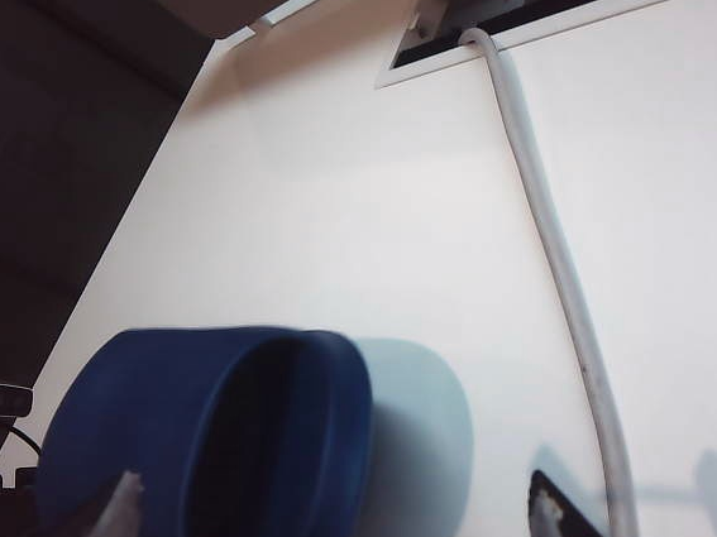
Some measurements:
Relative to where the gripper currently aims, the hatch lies 4.8 cm to the right and 1.5 cm up.
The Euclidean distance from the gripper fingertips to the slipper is 13.9 cm.
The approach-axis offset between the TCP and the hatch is 34.9 cm.
